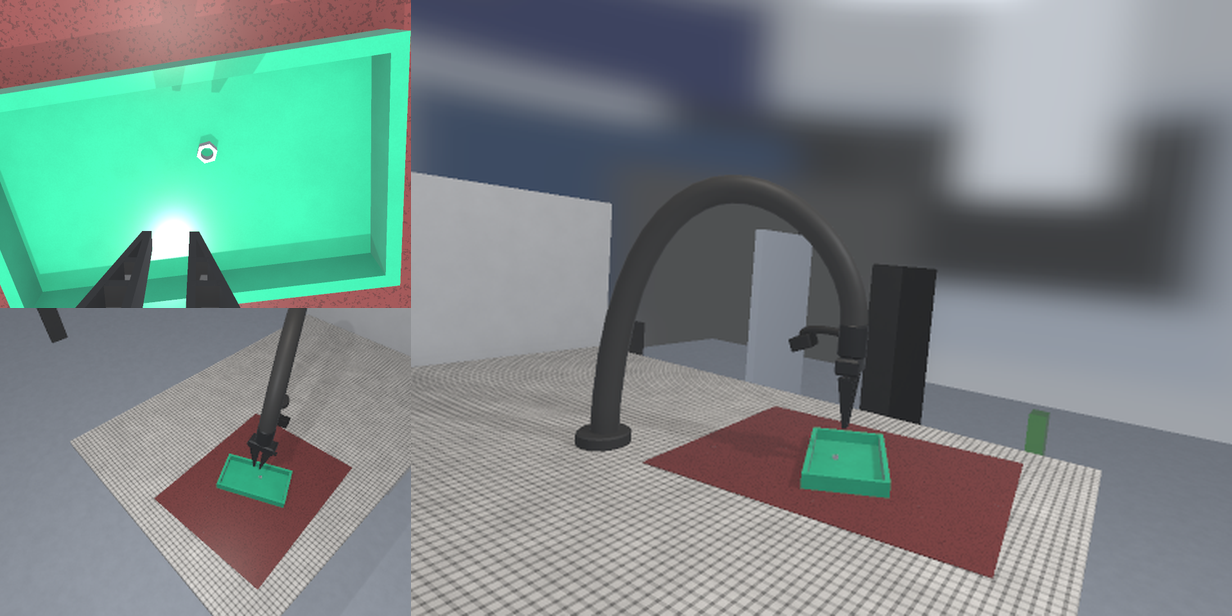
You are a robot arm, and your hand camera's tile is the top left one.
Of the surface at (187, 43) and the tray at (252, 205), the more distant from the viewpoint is the tray at (252, 205).
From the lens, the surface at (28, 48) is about 18.2 cm away.
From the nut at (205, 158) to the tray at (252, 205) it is 4.0 cm.
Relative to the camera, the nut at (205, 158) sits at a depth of 19.6 cm.
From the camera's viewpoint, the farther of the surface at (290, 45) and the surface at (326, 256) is the surface at (326, 256).
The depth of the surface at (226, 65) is 16.1 cm.
